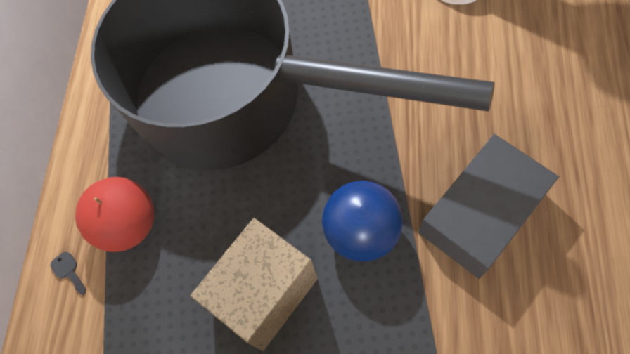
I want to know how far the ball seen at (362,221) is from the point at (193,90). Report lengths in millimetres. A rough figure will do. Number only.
237

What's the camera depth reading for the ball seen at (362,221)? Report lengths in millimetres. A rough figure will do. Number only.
428

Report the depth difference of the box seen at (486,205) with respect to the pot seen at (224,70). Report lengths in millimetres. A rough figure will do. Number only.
-110

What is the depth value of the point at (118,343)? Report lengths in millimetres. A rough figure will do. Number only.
471

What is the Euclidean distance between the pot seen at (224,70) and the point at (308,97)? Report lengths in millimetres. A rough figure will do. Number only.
91

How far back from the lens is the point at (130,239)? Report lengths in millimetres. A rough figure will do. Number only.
467

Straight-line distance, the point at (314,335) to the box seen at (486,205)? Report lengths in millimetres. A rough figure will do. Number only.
178

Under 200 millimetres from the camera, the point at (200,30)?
No.

